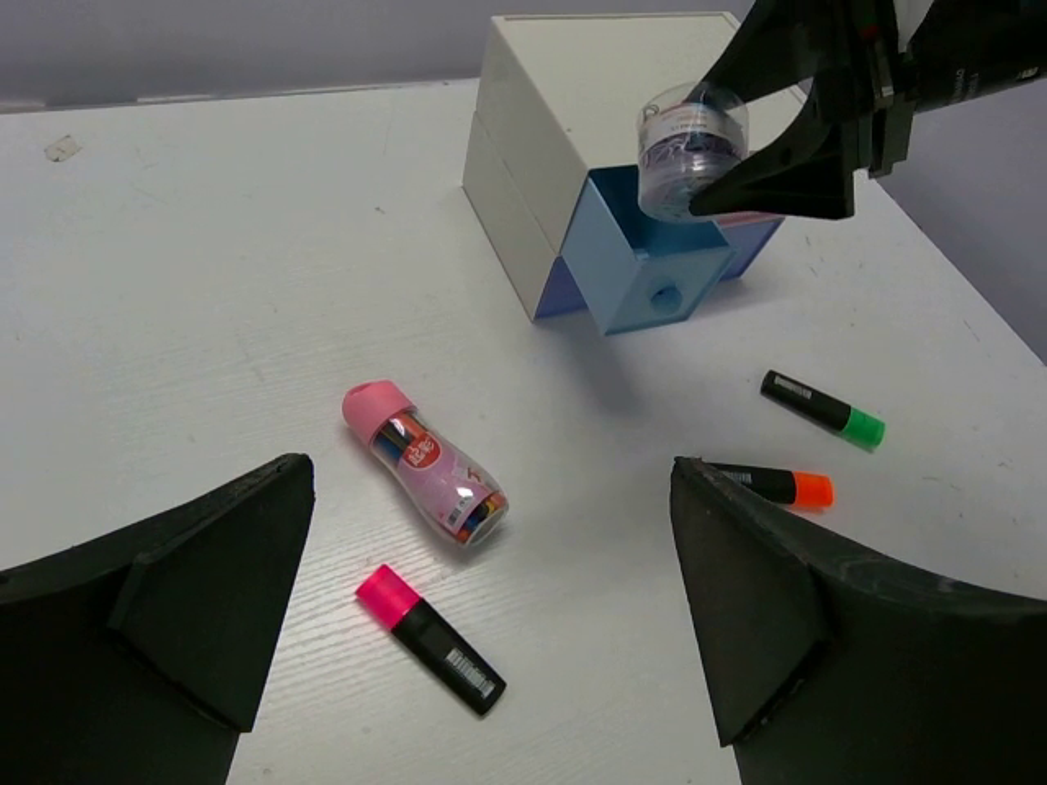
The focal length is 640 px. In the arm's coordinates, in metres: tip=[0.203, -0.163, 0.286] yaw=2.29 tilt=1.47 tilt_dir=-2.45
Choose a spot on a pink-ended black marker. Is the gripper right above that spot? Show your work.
Pink-ended black marker: at (401, 612)
Spot straight below the gripper: (395, 681)
Error right in the picture ≈ -0.002 m
Error up in the picture ≈ 0.036 m
Picture right, in the arm's axes = (cos(yaw), sin(yaw)) = (cos(2.29), sin(2.29)) = (-0.659, 0.752)
Picture up, in the arm's axes = (-sin(yaw), cos(yaw)) = (-0.752, -0.659)
Move = error right × picture right + error up × picture up = -0.002 × (-0.659, 0.752) + 0.036 × (-0.752, -0.659) = (-0.026, -0.025) m
Goal = tip + move = (0.203, -0.163) + (-0.026, -0.025) = (0.177, -0.188) m
Distance to move = √((-0.026)² + (-0.025)²) = 0.036 m
Lined up (within 0.02 m)? 0.036 ≥ 0.02, so no
